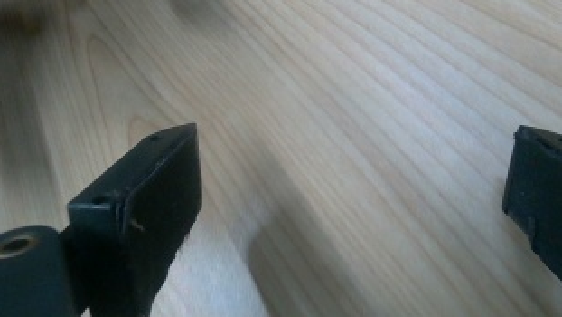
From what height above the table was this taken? 10.8 cm
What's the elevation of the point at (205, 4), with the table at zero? 0.0 cm
